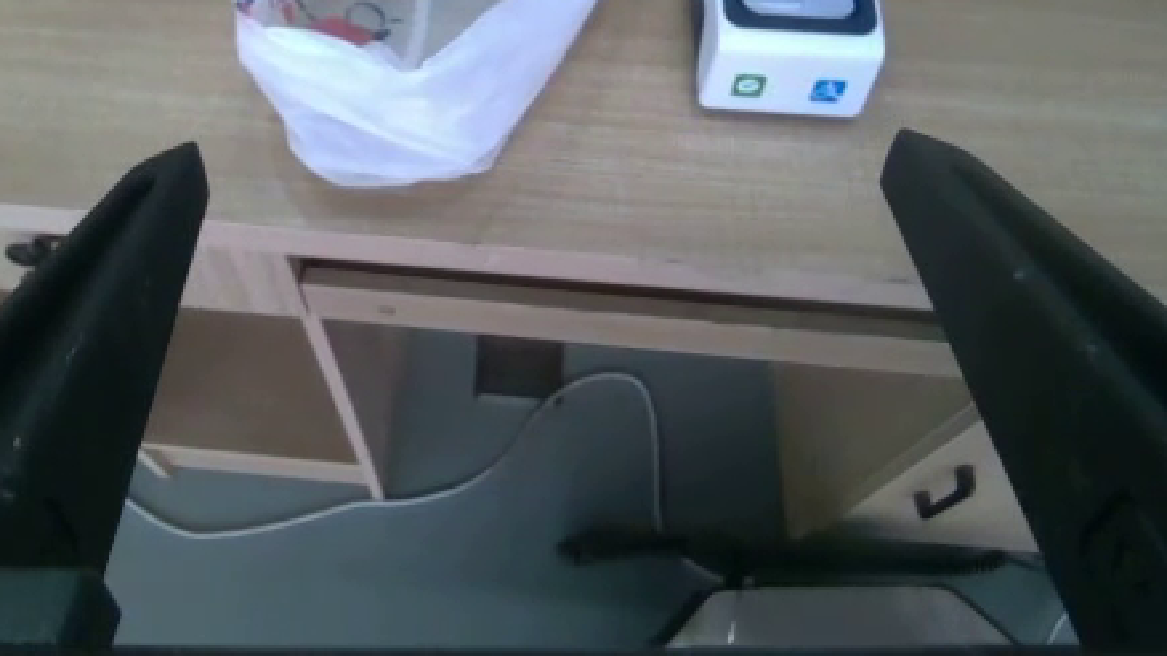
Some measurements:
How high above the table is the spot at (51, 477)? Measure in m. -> about 0.333 m
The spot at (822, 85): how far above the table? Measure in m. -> about 0.029 m
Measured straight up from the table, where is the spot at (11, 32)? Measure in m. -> about 0.000 m
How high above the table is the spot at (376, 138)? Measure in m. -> about 0.052 m
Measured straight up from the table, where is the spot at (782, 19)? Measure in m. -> about 0.059 m
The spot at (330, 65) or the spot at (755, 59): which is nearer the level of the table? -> the spot at (755, 59)
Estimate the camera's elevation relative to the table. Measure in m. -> about 0.415 m
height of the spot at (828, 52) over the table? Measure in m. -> about 0.052 m
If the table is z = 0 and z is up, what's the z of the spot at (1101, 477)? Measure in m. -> about 0.332 m
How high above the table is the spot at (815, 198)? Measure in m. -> about 0.000 m
